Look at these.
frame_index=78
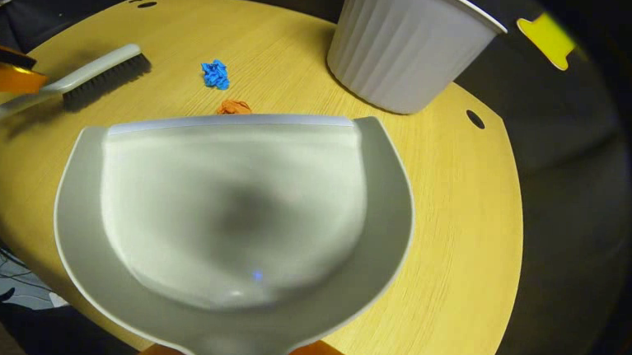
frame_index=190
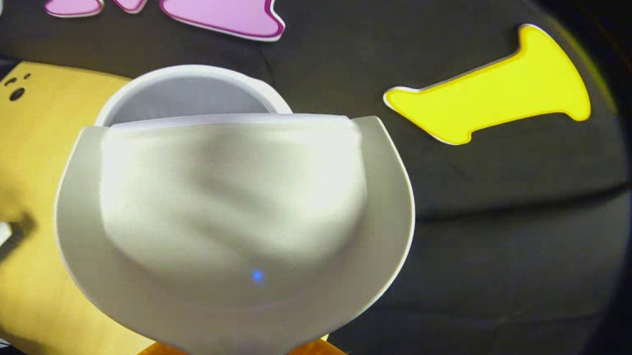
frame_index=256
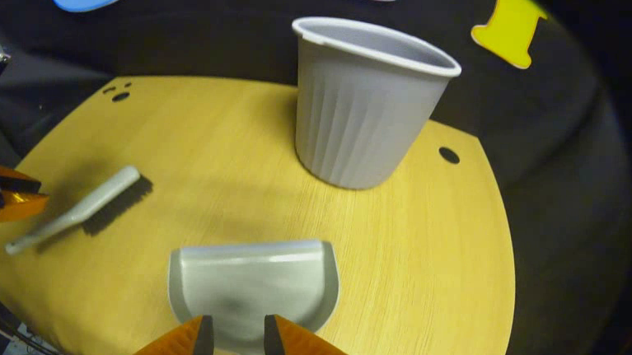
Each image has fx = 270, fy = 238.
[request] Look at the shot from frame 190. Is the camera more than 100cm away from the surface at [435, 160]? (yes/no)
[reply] no
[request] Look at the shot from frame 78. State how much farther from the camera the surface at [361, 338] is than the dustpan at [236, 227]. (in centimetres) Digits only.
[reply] 5.6
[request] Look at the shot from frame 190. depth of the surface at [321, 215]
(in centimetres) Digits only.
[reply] 17.1
